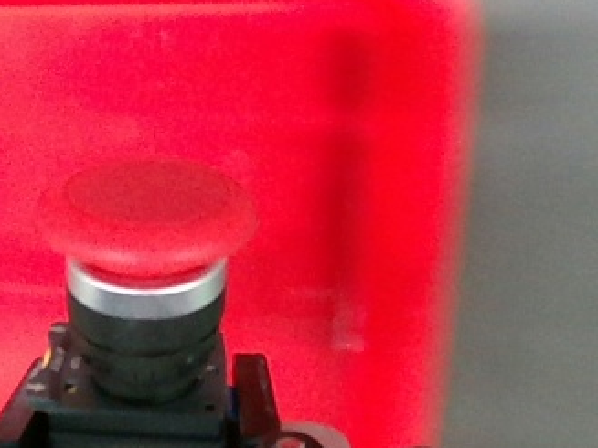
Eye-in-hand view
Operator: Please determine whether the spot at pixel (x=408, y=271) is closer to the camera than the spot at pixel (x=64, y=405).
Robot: no
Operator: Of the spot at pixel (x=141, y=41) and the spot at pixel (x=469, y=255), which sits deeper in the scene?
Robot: the spot at pixel (x=469, y=255)
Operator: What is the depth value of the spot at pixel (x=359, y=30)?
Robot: 230 mm
